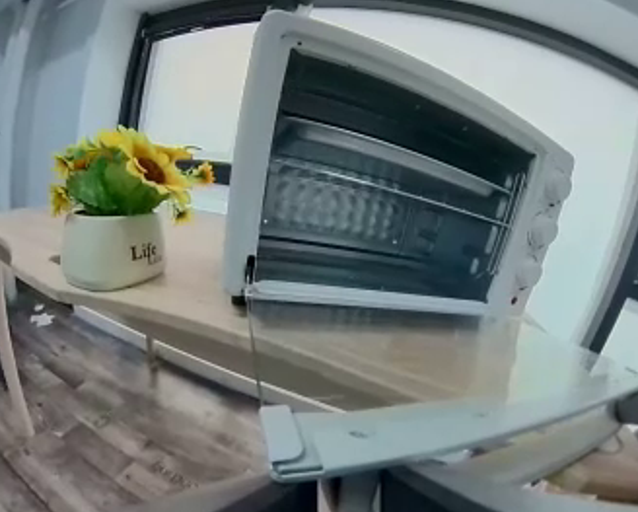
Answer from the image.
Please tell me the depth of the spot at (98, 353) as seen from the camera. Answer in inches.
46.0 inches

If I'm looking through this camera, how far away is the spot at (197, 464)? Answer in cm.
73.4 centimeters

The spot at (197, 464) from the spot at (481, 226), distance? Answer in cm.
98.0 centimeters

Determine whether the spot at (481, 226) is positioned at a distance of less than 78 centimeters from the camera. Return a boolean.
true

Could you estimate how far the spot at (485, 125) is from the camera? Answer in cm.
29.3 centimeters

